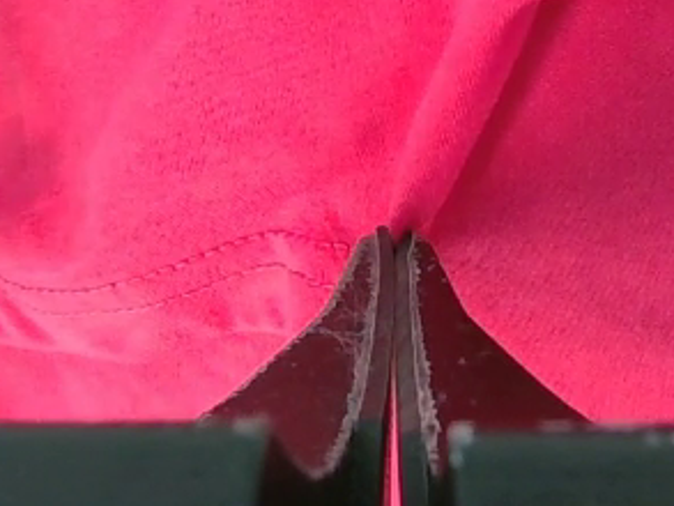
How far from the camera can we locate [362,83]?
0.146 metres

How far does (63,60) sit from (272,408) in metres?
0.118

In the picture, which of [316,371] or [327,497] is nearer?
[327,497]

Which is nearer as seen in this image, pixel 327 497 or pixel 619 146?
pixel 327 497

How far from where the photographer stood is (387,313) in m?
0.111

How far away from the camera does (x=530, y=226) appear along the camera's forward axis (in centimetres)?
14.6

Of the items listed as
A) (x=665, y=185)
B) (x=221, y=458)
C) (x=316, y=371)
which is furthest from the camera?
(x=665, y=185)

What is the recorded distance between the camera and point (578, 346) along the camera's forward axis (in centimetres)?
15.1

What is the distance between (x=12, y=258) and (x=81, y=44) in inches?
2.00

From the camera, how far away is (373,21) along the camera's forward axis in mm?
140

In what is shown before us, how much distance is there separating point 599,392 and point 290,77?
7.4 cm

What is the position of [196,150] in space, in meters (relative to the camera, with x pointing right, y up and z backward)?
(-0.025, 0.019, -0.162)

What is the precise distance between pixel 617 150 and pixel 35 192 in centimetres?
12.1

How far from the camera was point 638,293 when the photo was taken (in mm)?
142

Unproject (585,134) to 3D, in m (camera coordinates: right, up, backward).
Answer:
(0.038, 0.018, -0.136)

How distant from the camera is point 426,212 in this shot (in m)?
0.151

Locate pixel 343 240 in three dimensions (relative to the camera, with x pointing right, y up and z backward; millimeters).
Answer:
(1, 3, -163)

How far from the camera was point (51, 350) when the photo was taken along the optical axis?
215 millimetres

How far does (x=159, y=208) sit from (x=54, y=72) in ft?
0.120

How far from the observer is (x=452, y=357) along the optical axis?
0.310 ft

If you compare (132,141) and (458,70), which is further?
(132,141)

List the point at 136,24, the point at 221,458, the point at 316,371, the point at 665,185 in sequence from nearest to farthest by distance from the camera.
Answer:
the point at 221,458, the point at 316,371, the point at 665,185, the point at 136,24

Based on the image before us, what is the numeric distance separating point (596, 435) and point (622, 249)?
112 millimetres
